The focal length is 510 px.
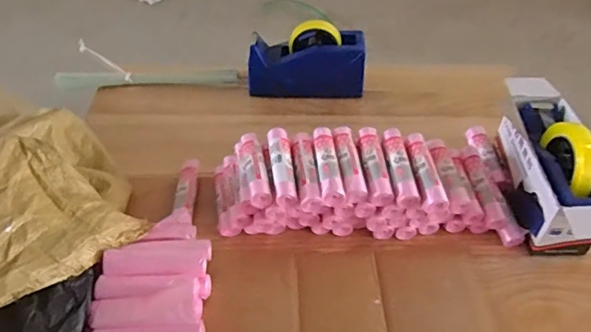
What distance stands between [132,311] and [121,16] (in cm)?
184.1

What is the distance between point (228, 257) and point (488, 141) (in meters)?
0.448

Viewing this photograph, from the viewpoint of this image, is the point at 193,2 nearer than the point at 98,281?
No

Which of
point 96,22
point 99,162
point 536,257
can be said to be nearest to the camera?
point 536,257

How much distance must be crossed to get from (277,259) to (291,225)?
50mm

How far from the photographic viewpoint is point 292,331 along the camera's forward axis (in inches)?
23.58

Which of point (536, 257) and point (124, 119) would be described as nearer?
point (536, 257)

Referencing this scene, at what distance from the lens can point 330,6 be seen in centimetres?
209.7

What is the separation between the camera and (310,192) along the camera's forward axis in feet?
2.090

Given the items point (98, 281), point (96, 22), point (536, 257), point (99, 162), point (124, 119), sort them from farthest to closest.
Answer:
point (96, 22)
point (124, 119)
point (99, 162)
point (536, 257)
point (98, 281)

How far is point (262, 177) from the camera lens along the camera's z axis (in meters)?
0.652

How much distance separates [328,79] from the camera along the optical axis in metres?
0.877

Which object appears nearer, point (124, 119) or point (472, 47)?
point (124, 119)

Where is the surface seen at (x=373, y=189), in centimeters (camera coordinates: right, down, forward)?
(9.9, 3.1, 64.4)

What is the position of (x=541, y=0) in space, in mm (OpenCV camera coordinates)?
(986, -661, 2095)

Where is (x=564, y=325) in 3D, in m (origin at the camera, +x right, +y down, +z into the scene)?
(0.324, 0.192, 0.601)

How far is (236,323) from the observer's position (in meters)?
0.606

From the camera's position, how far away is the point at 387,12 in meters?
2.048

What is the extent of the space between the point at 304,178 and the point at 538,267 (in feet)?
1.094

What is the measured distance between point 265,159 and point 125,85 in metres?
0.387

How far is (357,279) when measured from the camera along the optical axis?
64.6 centimetres

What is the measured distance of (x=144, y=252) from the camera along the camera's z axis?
621 millimetres

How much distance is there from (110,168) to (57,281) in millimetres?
233
